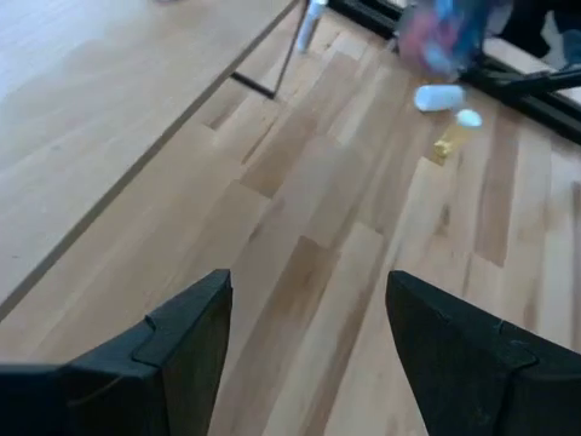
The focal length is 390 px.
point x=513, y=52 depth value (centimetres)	65.7
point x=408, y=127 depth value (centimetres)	53.0
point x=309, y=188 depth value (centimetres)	43.1
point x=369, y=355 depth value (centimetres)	35.4
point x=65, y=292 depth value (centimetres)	30.8
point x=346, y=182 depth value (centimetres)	45.0
